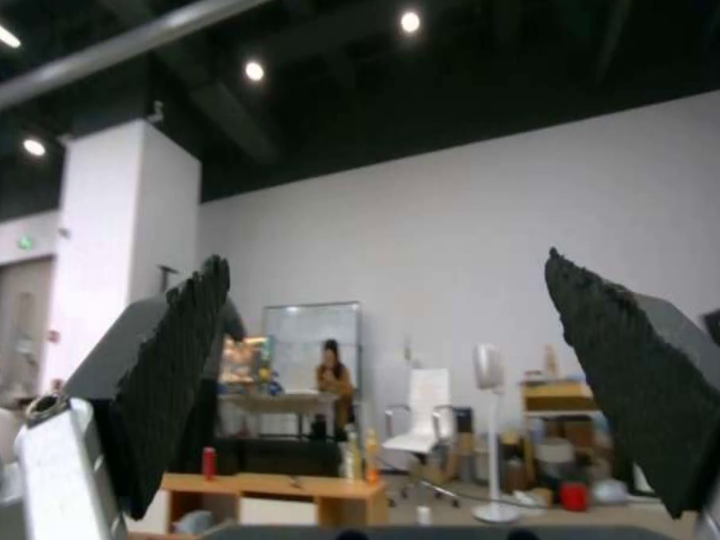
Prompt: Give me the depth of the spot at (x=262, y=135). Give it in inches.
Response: 227.1 in

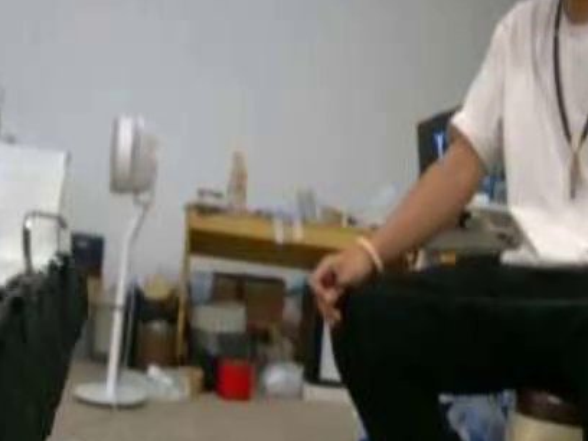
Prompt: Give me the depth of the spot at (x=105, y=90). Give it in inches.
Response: 197.2 in

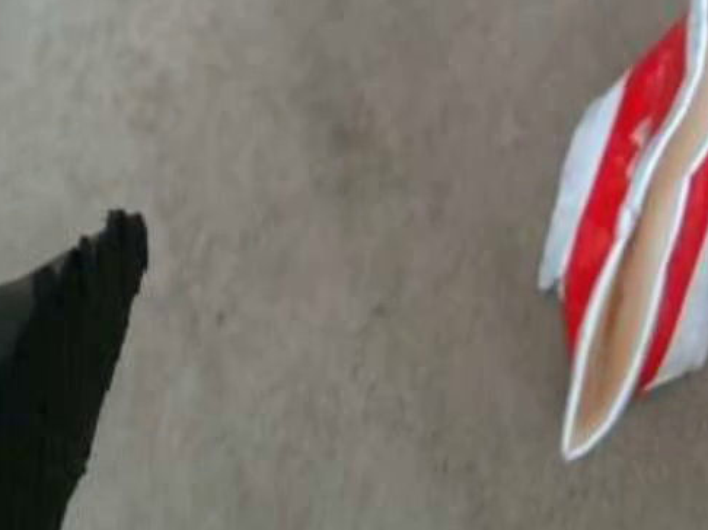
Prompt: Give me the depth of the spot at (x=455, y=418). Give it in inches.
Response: 12.9 in

